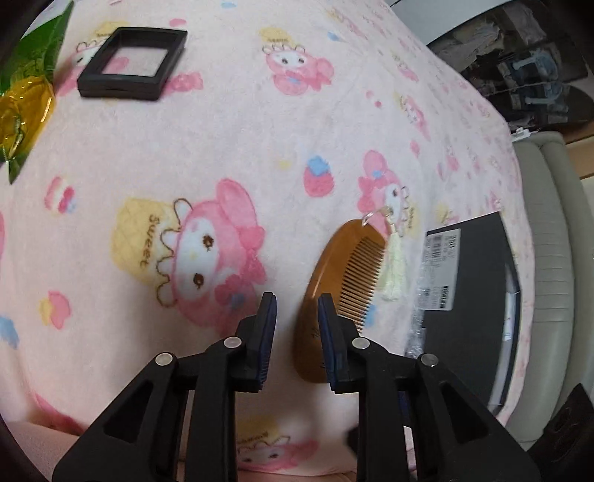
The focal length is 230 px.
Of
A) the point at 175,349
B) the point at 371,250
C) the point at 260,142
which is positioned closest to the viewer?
the point at 175,349

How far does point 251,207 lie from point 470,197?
450 millimetres

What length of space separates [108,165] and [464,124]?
2.659 ft

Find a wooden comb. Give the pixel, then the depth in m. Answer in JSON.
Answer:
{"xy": [334, 282], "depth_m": 0.147}

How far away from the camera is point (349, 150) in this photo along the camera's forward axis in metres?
0.177

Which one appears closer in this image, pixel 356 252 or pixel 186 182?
pixel 186 182

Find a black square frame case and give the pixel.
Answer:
(131, 62)

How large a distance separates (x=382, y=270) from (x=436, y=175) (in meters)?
0.198

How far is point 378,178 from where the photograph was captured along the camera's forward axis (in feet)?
0.617

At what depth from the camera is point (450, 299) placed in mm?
186

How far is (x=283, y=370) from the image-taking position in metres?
0.126

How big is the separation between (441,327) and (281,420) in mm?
169

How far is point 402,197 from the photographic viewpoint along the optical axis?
0.665ft

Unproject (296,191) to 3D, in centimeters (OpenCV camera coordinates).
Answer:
(0.0, -3.3, 14.7)

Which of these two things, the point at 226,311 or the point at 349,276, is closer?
the point at 226,311

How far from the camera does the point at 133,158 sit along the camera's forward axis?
0.099 m

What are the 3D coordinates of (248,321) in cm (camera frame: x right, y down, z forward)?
(-2.1, 3.5, 9.5)

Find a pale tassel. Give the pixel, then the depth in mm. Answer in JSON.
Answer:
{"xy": [395, 266], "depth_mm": 183}

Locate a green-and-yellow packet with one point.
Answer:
(26, 93)

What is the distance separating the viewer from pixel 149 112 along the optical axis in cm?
10.4

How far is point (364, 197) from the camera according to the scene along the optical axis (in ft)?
0.577
